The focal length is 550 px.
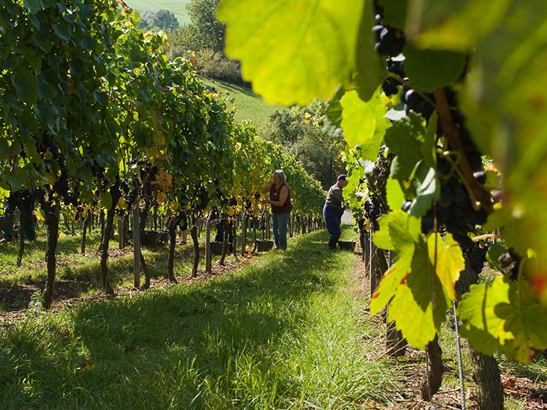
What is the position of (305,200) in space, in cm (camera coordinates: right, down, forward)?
(130, -19, 2300)

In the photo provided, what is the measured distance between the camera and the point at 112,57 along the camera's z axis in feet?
17.3

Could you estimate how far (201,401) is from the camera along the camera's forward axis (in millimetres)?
3042

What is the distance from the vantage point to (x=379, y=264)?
5244 millimetres

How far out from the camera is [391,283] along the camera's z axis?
32.7 inches

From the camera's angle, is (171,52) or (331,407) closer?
(331,407)

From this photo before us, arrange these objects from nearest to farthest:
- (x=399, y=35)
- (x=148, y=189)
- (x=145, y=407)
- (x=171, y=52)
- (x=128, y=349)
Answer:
(x=399, y=35) < (x=145, y=407) < (x=128, y=349) < (x=148, y=189) < (x=171, y=52)

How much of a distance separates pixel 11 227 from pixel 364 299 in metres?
11.3

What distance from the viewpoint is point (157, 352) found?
4591 mm

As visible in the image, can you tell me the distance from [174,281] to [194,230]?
120 cm

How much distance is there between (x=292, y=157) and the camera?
22.9 meters

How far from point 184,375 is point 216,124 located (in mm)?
6874

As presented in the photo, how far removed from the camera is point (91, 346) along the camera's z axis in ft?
14.5

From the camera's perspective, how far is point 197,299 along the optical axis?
21.7ft

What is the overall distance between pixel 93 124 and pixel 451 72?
197 inches

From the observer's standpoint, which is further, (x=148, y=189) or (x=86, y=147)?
(x=148, y=189)

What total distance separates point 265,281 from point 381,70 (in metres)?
7.99

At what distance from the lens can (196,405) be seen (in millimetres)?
3008

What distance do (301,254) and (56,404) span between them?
10092 mm

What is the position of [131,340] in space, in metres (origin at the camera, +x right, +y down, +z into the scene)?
(-1.24, 1.18, 4.83)

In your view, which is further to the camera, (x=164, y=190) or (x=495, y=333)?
(x=164, y=190)

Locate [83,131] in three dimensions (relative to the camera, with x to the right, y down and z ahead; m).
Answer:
(-1.82, -0.70, 5.21)

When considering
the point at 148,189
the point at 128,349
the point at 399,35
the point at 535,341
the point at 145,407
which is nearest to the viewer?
the point at 399,35
